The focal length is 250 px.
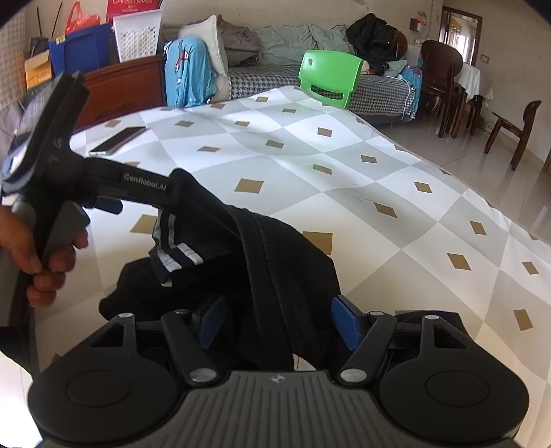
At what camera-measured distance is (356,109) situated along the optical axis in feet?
4.136

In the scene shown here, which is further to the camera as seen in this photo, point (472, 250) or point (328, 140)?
point (328, 140)

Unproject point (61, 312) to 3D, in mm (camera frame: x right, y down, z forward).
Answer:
(-273, 92, 229)

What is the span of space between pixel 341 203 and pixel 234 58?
110.1cm

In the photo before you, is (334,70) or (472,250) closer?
(472,250)

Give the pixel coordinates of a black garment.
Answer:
(292,261)

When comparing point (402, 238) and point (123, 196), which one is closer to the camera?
point (123, 196)

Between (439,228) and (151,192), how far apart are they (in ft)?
1.580

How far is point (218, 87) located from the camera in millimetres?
791

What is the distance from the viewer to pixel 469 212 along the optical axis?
0.479 meters

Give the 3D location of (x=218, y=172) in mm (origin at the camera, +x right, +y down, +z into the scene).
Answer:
(-108, -124, 455)

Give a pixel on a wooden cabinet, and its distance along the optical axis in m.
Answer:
(127,85), 0.786 m

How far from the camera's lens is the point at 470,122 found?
2.126 meters

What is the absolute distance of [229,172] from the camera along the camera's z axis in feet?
1.508

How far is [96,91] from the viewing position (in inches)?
27.92

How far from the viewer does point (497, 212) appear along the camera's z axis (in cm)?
49.7

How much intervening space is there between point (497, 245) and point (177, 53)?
1.123 meters

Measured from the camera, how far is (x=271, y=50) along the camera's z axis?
1209mm

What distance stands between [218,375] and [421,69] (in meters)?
2.348
